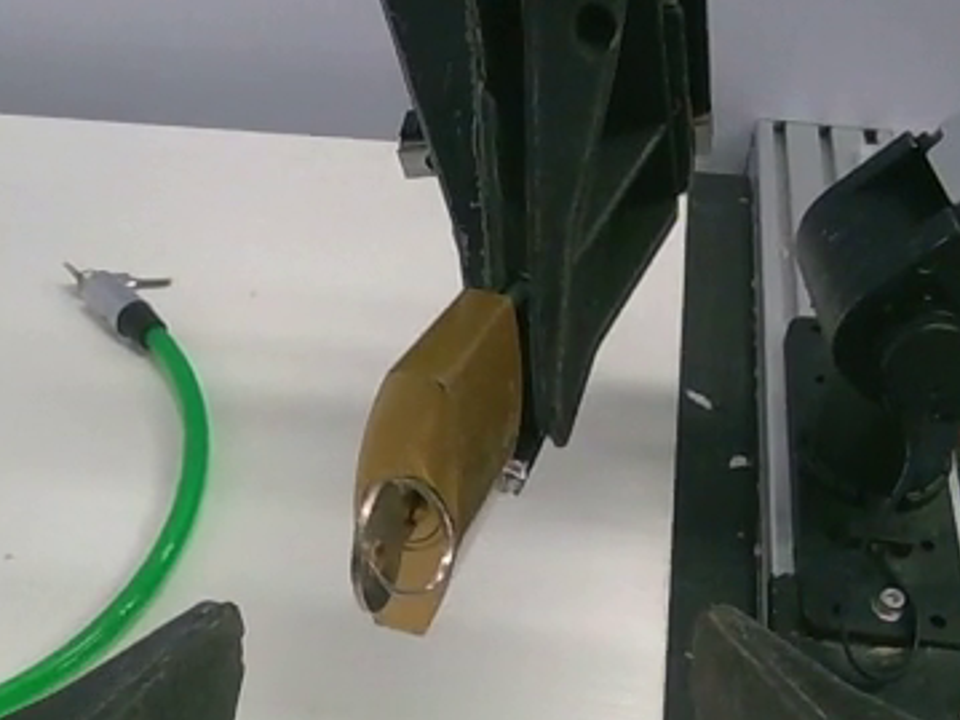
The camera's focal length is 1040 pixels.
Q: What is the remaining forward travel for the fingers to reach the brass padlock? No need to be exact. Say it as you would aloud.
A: Three centimetres.
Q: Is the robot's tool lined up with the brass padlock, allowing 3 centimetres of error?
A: Yep.
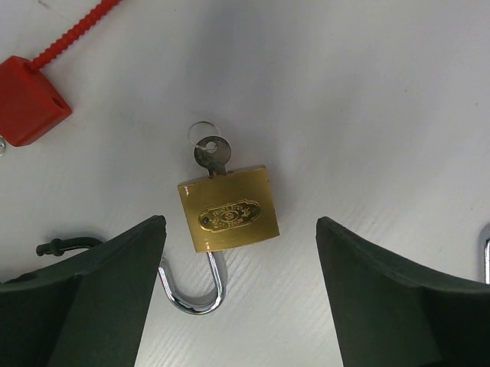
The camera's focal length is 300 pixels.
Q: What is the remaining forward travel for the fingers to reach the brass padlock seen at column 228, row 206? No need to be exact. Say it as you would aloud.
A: One centimetre.
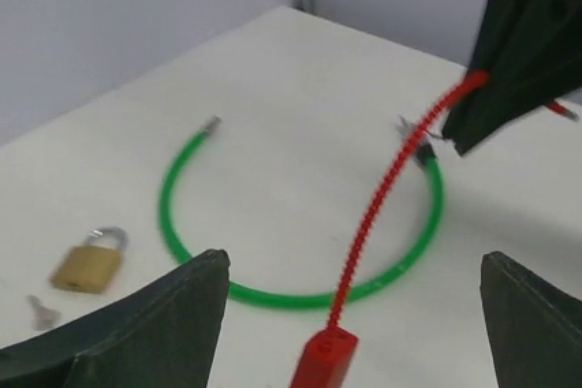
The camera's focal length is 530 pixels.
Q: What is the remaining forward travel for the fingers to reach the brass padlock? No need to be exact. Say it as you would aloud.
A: Seventeen centimetres.
